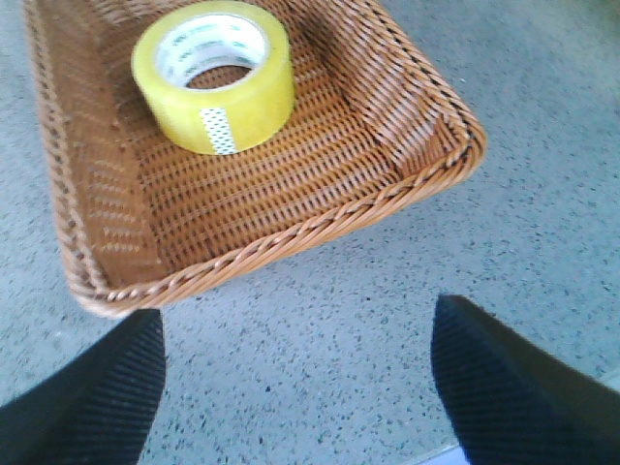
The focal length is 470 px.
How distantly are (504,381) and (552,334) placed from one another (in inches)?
8.93

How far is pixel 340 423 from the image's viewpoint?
261 mm

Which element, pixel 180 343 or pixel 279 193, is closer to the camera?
pixel 180 343

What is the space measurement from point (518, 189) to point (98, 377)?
0.309 metres

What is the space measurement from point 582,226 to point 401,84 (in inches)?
5.86

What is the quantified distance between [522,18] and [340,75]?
0.178 metres

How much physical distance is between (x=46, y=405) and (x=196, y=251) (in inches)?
9.45

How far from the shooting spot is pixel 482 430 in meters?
0.088

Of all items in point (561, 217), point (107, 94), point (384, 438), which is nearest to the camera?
point (384, 438)

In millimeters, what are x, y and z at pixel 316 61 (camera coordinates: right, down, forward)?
(5, -124, 395)

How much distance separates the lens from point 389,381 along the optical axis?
270 mm

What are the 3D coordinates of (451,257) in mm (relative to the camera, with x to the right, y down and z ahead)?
(91, 30, 307)

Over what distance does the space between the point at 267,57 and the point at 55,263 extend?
20.2cm

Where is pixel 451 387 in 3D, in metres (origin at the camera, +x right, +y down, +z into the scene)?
(0.030, 0.037, 0.101)

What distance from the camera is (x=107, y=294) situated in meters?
0.236

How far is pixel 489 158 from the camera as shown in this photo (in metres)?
0.345

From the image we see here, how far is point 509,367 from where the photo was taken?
0.079 meters

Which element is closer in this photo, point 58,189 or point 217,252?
point 58,189

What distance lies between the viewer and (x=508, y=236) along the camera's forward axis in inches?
12.23

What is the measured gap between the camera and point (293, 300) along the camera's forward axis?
0.980 ft

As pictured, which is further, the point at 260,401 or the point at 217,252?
the point at 217,252

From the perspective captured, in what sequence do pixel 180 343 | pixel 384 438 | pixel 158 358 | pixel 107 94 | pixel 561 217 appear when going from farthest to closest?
pixel 107 94, pixel 561 217, pixel 180 343, pixel 384 438, pixel 158 358

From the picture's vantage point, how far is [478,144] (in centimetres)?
27.1
